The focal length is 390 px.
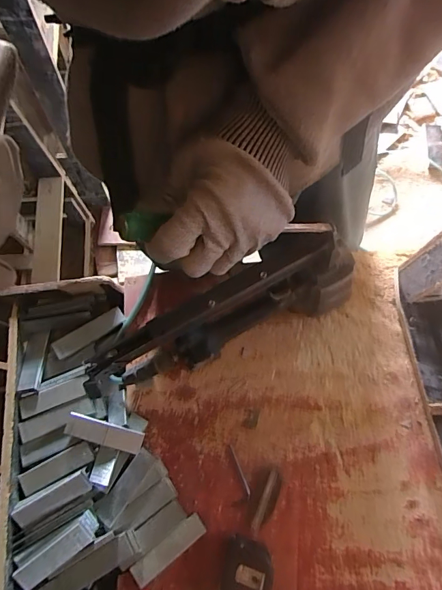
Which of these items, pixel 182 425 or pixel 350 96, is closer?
pixel 350 96

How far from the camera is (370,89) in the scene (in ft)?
0.882

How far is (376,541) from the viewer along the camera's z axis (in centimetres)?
50.3

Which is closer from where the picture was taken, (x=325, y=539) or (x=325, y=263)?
(x=325, y=263)

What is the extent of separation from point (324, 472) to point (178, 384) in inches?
9.10

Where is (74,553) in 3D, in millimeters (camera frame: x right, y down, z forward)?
(-177, 312, 477)

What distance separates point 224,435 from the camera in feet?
1.782

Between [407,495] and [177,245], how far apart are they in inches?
18.88

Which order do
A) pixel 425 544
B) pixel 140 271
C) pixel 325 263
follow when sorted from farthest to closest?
pixel 140 271
pixel 425 544
pixel 325 263

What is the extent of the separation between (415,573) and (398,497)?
3.40 inches

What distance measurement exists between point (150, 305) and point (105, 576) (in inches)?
13.82

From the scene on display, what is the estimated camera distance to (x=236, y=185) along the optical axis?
0.257m

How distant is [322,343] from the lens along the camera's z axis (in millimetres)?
586

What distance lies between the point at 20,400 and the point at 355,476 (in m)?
0.464

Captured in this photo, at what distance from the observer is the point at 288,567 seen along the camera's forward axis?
491 mm

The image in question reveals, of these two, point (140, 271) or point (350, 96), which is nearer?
point (350, 96)

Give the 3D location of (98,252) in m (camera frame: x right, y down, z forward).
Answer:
(-0.394, -0.137, 1.272)

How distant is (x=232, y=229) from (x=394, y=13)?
0.159 meters

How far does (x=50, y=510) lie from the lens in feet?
1.634

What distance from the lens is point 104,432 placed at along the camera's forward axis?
20.72 inches

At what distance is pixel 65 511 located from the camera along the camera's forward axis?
0.498 metres

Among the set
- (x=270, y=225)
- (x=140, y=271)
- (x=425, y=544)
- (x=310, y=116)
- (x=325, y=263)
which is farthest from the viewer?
(x=140, y=271)

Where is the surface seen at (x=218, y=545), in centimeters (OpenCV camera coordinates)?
(-0.3, 31.5, 49.8)
